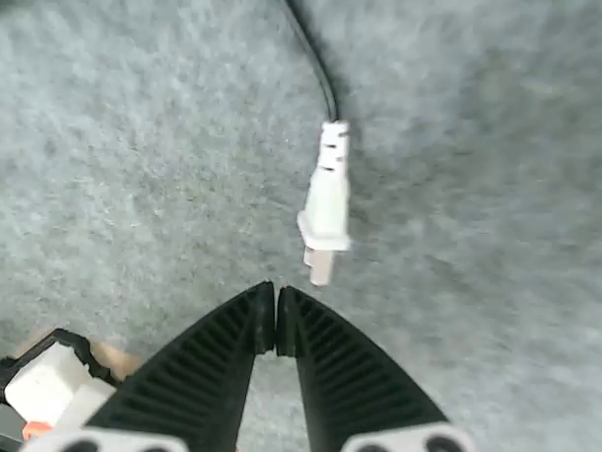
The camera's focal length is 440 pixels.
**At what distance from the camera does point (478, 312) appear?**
It's about 17.3 cm away.

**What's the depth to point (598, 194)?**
Roughly 13.9 cm from the viewpoint.

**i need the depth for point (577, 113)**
12.7 cm from the camera.

